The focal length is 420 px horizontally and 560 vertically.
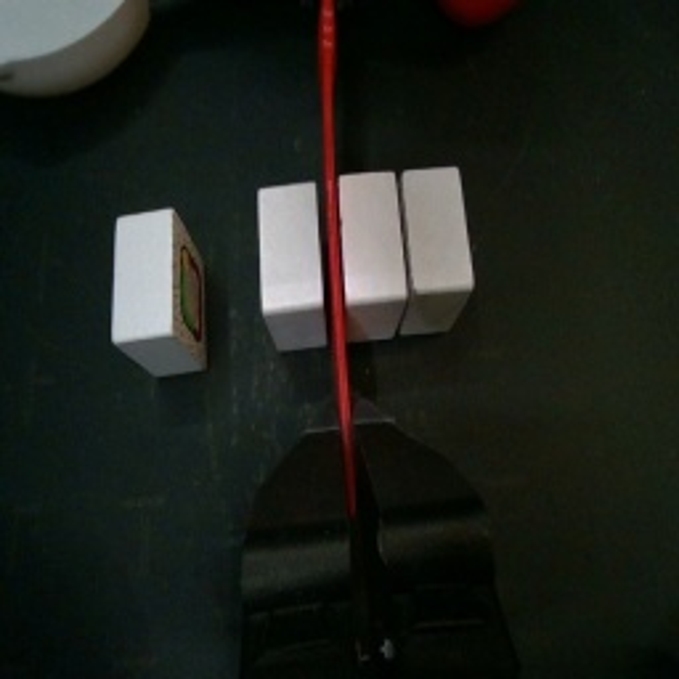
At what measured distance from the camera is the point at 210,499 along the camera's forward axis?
15.1cm

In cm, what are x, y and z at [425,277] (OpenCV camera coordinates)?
(2.6, -1.5, 13.0)

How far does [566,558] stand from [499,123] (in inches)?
5.39

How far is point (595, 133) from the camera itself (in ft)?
0.601

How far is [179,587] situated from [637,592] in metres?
0.159

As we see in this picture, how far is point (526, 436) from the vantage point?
0.154 metres

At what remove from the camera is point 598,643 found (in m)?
0.139

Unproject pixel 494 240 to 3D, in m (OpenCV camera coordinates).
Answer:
(0.064, -0.032, 0.172)

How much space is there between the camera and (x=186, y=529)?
14.9 centimetres

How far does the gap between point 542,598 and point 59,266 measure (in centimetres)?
21.1

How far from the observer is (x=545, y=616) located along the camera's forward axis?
0.462 feet

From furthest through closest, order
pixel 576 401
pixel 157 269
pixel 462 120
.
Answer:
pixel 462 120 > pixel 576 401 > pixel 157 269

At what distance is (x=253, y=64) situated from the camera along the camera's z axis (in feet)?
0.637

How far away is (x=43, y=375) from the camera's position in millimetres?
163

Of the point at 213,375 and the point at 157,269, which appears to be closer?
the point at 157,269

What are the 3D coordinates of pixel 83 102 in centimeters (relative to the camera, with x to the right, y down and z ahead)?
(-12.0, -8.4, 19.1)

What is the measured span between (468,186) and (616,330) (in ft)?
0.240

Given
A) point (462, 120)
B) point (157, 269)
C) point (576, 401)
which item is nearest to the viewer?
point (157, 269)

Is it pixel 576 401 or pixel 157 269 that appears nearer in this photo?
pixel 157 269

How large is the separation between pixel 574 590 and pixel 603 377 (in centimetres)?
6.0

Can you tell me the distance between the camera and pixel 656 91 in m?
0.188

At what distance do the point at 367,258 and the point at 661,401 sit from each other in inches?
4.81
